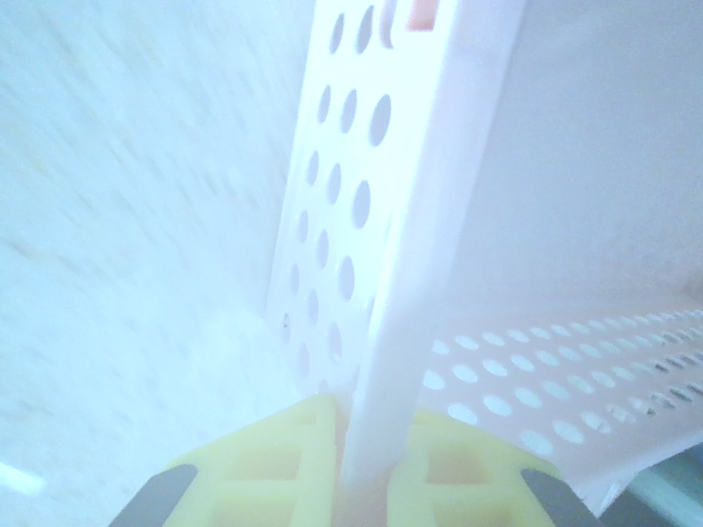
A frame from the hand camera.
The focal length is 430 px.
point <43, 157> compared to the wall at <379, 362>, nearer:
wall at <379, 362>
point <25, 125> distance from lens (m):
0.085
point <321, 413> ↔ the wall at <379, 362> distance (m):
0.026
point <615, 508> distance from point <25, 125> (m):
0.999
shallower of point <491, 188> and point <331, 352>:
point <331, 352>
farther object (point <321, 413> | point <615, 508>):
point <615, 508>
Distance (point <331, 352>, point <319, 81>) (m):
0.064
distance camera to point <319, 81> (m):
0.103
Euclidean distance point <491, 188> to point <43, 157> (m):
0.129
